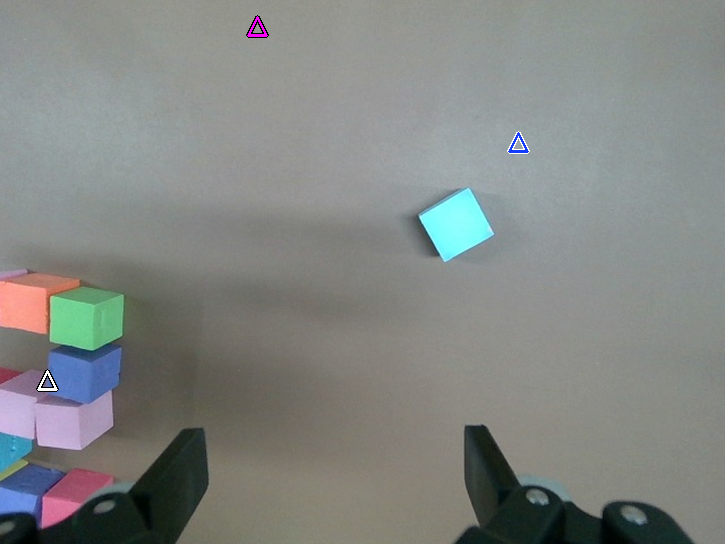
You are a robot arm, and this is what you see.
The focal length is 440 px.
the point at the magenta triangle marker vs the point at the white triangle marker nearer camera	the point at the magenta triangle marker
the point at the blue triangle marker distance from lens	50 centimeters
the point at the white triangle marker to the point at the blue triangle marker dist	69 centimeters
